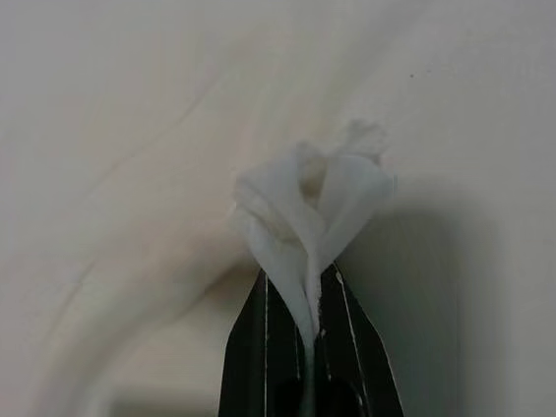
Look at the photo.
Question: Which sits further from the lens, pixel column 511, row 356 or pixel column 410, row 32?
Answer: pixel column 410, row 32

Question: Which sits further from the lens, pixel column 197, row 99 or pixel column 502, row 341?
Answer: pixel column 197, row 99

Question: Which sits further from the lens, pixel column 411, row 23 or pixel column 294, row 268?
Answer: pixel column 411, row 23

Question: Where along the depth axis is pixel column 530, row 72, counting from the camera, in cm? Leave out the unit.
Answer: 9.8

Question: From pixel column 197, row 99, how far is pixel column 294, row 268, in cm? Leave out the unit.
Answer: 8.0

